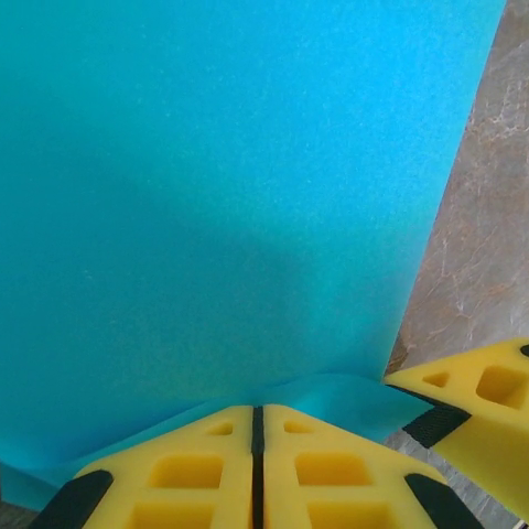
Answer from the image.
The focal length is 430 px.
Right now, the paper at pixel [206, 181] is 2 inches from the gripper tips.
